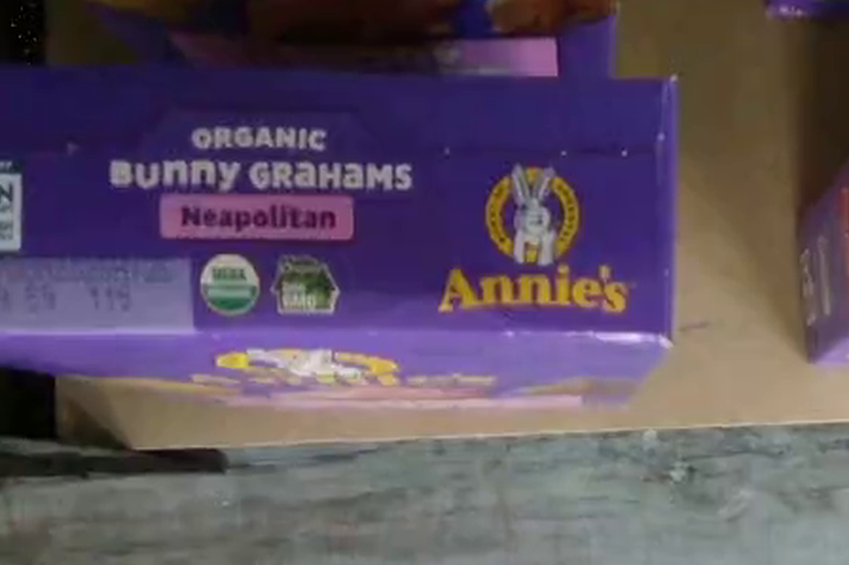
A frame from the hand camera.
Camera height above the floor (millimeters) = 458
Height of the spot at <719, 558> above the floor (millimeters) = 0
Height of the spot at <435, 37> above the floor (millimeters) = 163
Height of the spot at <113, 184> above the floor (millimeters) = 276
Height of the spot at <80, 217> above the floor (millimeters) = 276
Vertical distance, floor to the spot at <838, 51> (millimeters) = 72
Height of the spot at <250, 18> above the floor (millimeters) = 175
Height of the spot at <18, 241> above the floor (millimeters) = 276
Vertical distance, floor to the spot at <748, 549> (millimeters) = 0
